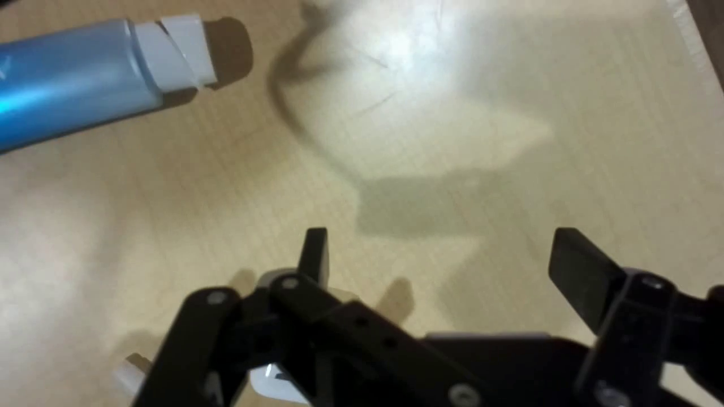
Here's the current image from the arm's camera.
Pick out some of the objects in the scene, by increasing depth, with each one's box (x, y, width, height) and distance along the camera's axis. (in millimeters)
- blue plastic bottle: [0, 15, 216, 136]; 174 mm
- white plastic object: [135, 14, 82, 79]; 185 mm
- white plastic object: [114, 353, 37, 46]; 209 mm
- white plastic object: [249, 364, 60, 40]; 212 mm

